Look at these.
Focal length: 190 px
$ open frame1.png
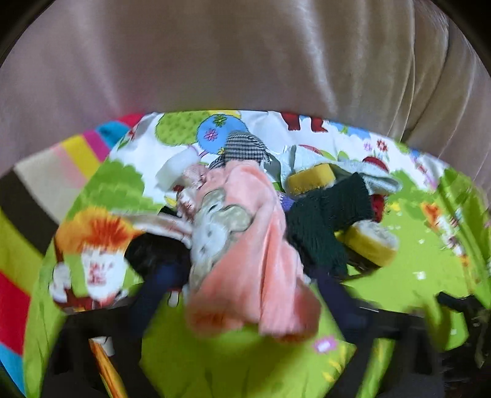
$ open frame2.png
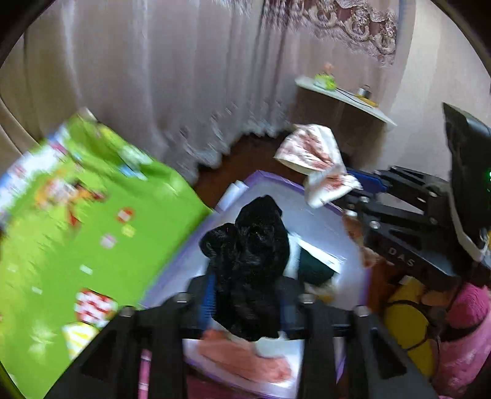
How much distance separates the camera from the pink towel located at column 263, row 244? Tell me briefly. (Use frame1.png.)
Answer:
Estimated at 117 millimeters.
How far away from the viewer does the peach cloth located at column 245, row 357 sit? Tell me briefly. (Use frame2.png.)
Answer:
Depth: 204 millimeters.
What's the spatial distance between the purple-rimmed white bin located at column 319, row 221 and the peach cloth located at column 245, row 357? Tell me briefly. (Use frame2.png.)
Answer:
Around 279 millimeters.
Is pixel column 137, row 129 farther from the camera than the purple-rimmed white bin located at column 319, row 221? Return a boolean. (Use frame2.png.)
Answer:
True
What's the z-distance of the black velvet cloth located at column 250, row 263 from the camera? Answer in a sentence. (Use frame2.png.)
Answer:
I'd say 104 millimeters.
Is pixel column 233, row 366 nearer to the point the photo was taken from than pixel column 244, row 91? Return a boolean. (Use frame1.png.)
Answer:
True
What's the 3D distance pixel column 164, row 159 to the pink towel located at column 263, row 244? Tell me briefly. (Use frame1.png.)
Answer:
Approximately 262 millimeters.
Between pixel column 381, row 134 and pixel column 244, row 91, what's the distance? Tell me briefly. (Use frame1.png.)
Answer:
378 millimeters or so.
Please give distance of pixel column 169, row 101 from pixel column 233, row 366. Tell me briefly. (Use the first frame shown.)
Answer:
Estimated: 398 millimeters.
